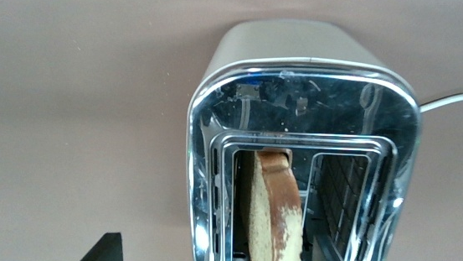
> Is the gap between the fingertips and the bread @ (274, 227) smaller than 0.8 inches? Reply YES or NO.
NO
